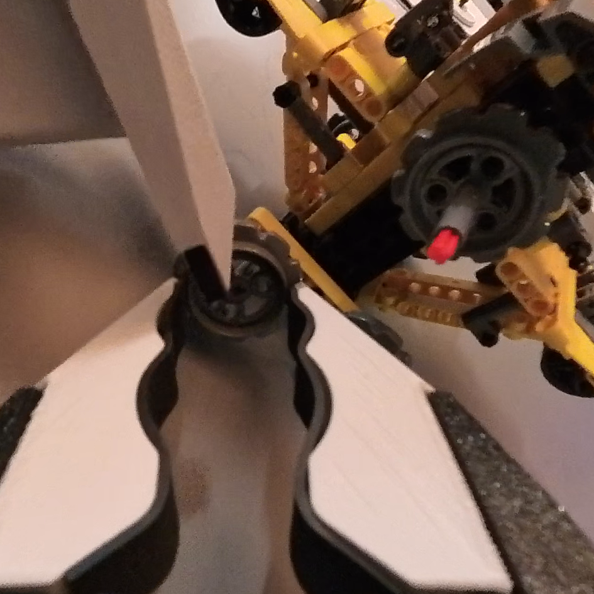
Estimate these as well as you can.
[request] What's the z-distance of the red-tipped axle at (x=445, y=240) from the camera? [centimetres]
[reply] It's 11.5 centimetres away.
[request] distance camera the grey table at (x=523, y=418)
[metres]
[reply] Its depth is about 0.275 metres.
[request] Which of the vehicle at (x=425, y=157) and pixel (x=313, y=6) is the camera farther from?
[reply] Pixel (x=313, y=6) is more distant.
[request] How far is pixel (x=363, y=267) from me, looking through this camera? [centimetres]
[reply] Estimated at 18.3 centimetres.
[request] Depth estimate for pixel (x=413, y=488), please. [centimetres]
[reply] That's 7.6 centimetres.
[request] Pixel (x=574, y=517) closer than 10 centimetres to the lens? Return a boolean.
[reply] False
